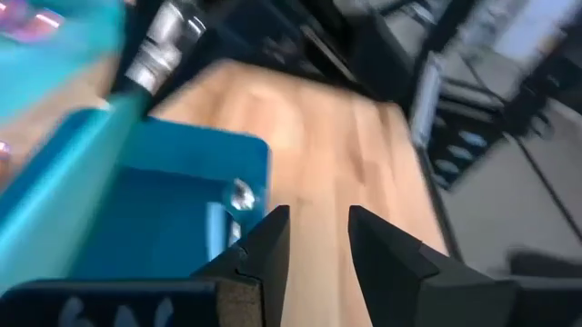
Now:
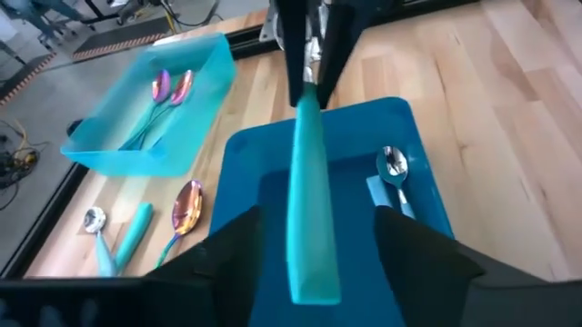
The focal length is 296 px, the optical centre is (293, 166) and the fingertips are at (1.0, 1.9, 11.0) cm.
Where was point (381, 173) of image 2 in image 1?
[224, 201]
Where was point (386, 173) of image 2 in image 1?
[229, 203]
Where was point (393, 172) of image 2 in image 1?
[235, 203]
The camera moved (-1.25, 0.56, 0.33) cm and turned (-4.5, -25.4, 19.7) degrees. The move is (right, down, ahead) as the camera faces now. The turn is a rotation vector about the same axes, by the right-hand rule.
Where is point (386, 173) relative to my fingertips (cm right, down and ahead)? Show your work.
Match in image 1: (229, 203)
Lens distortion: small
Without the rotation = (229, 203) rotated by (4.5, 25.4, -19.7) degrees = (372, 177)
Parallax in x = 372 - 386 = -14 px
Pixels from centre = 372 - 293 = 79 px
Depth = (focal length * move right - pixels from centre * move ahead) / parallax = (296 * (-1.25) - 79 * 0.33) / (-14) = (-370 - 26.07) / (-14) = -396.07 / (-14) = 28.3 cm
Right of the camera = (x - centre x) * depth / focal length = (386 - 293) * 28.3 / 296 = 8.9 cm
Down from the camera = (y - centre y) * depth / focal length = (173 - 166) * 28.3 / 296 = 0.7 cm
Offset = (right, down, depth) - fingertips = (8.9, 0.7, 28.3) - (1.0, 1.9, 11.0) = (7.9, -1.2, 17.3) cm
Is that point where the fingertips would close? no
